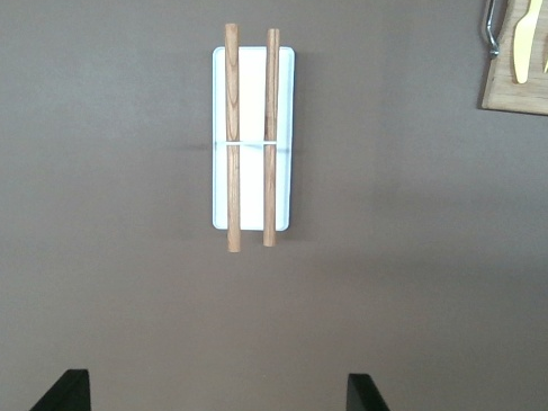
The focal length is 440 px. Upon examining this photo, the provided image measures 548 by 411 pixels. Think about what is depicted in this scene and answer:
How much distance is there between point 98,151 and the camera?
0.600 m

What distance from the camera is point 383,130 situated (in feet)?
1.967

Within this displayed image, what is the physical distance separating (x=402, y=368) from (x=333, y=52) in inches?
18.20

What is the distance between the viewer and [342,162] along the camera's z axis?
23.85 inches

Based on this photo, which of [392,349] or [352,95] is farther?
[392,349]

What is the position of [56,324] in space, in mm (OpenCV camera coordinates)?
(-333, 183, 637)

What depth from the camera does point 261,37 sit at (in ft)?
1.908

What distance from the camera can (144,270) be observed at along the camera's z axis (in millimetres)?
626

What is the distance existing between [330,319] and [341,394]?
125 millimetres

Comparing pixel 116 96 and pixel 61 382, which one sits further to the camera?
pixel 116 96

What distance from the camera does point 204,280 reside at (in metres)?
0.629

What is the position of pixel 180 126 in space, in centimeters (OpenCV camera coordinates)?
(-12.8, -10.7, 59.7)

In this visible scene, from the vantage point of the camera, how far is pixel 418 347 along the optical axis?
0.645 meters

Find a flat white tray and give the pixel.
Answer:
(281, 83)

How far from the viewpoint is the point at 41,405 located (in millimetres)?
115

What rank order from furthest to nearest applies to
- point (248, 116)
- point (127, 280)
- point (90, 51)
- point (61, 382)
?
point (127, 280) → point (90, 51) → point (248, 116) → point (61, 382)

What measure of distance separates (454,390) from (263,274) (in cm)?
33.9

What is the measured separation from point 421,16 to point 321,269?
35.6 cm
